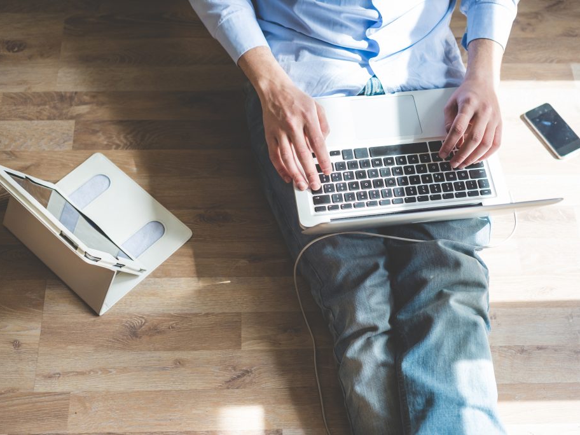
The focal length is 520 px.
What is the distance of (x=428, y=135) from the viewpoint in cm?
105

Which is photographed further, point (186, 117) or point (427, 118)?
point (186, 117)

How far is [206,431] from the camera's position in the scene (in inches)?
45.4

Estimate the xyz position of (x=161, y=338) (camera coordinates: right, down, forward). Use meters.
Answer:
(-0.30, 0.28, 1.21)

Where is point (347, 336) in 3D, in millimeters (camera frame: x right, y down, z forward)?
(120, 248, 1072)

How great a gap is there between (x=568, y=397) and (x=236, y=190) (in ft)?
3.06

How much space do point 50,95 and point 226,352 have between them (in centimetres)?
83

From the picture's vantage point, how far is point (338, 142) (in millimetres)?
1040

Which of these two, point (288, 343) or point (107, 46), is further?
point (107, 46)

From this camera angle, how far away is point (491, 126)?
1015mm

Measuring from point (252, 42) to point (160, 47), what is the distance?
513 millimetres

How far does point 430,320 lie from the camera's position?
1.02m

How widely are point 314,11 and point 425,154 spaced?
1.23 ft

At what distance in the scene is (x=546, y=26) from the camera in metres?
1.49

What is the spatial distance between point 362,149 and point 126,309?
2.18ft

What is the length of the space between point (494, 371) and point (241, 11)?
97 centimetres

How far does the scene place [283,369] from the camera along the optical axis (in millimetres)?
1192

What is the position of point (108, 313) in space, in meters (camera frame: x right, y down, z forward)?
(-0.42, 0.23, 1.22)

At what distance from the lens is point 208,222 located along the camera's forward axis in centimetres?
130

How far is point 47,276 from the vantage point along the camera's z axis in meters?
1.24

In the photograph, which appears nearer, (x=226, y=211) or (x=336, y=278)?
(x=336, y=278)
